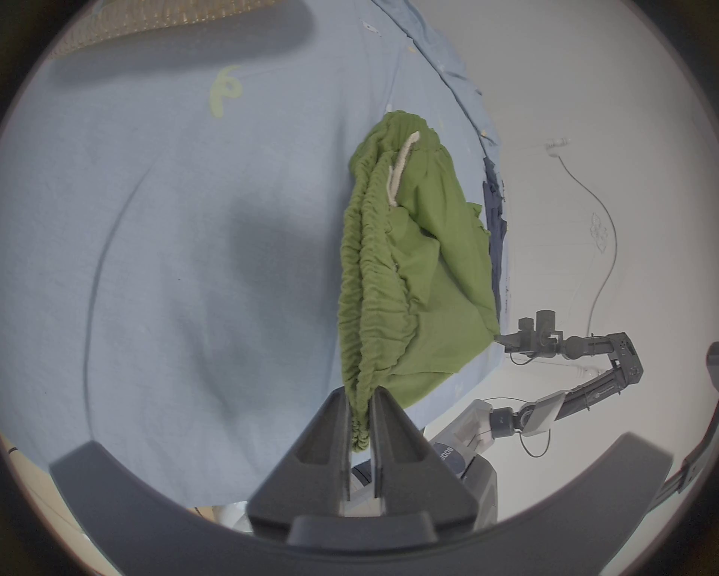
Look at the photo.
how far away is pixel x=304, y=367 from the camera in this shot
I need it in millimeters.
approximately 120 mm

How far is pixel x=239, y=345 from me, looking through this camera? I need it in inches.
approximately 3.7 in

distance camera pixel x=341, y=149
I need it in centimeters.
approximately 14.0 cm

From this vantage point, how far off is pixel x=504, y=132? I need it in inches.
approximately 39.6 in

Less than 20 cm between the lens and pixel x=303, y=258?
yep

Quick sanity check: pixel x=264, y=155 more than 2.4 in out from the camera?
yep

